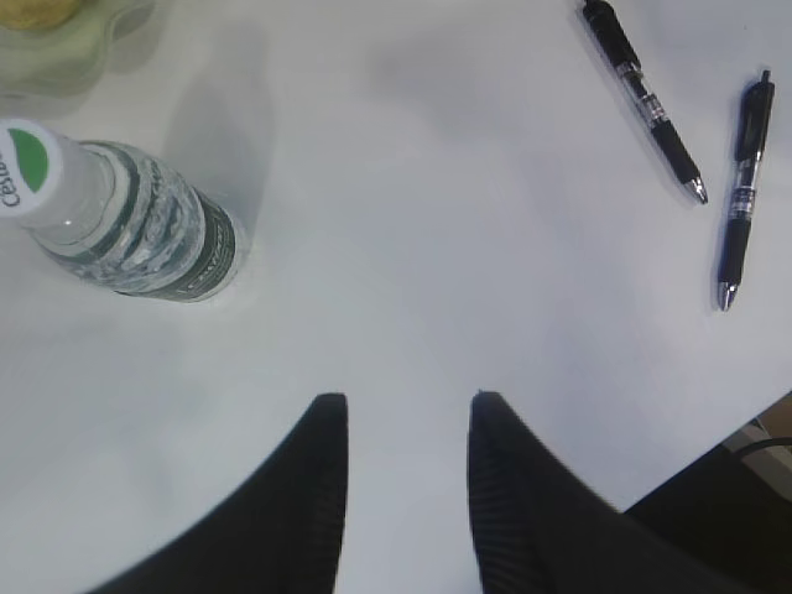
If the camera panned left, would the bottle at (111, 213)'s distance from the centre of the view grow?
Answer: No.
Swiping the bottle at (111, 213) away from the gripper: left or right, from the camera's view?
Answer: Left.
